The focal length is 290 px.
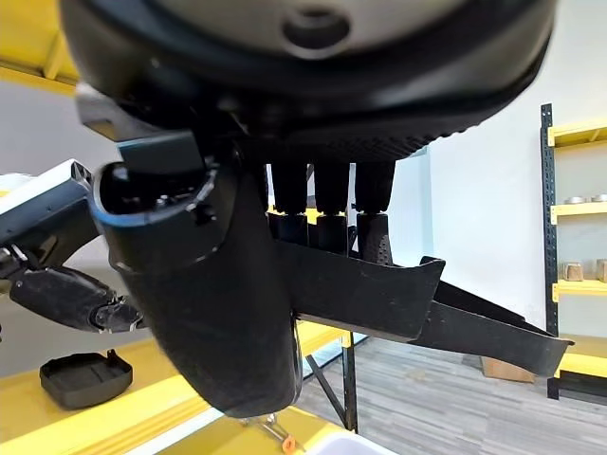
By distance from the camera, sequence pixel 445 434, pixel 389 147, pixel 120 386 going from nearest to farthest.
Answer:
pixel 389 147 < pixel 120 386 < pixel 445 434

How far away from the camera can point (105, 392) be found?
1.777 feet

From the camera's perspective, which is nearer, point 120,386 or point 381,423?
point 120,386

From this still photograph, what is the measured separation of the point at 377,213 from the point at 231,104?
6.8cm

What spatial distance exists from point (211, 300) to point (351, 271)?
0.035 m

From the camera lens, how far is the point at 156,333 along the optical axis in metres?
0.064

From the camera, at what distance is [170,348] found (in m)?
0.064

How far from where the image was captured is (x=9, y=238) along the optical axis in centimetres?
25.8

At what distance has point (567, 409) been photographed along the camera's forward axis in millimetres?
1306

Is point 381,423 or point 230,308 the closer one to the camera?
point 230,308

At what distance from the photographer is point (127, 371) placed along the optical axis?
62.1cm

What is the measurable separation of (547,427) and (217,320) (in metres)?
1.744

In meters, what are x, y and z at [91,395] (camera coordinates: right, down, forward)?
(-0.395, 0.298, 0.526)

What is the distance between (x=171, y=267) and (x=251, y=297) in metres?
0.017

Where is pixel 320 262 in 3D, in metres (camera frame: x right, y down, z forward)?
(0.004, 0.007, 0.072)

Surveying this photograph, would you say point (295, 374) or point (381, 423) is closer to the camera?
point (295, 374)

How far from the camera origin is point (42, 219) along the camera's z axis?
26.3cm

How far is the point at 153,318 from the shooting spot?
0.199 ft

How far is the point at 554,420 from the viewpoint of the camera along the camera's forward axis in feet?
4.034

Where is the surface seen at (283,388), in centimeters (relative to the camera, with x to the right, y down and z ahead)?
(-0.5, 3.8, 7.1)

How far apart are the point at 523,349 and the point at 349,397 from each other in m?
0.975

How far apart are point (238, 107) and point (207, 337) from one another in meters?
0.047

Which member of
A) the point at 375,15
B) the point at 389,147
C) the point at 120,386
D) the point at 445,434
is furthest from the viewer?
the point at 445,434
